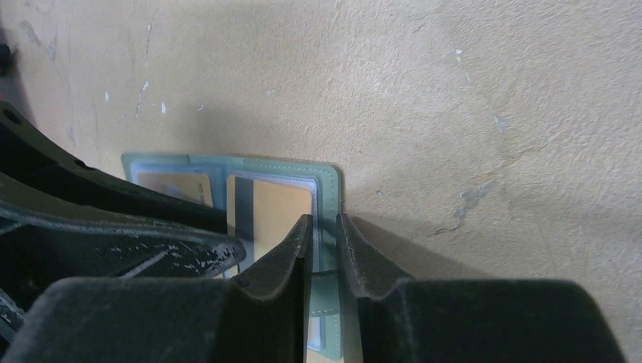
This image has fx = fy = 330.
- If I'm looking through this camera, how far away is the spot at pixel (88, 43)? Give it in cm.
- Maybe 23.8 centimeters.
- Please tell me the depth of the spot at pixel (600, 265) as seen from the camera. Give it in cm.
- Close to 10.3 centimeters.
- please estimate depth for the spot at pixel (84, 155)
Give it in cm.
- I'd say 28.7 centimeters.
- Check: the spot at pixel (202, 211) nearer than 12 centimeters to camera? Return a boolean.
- False
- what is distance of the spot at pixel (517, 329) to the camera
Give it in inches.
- Somewhere near 1.2 inches.
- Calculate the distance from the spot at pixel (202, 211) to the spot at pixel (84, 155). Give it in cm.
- I get 18.7 centimeters.
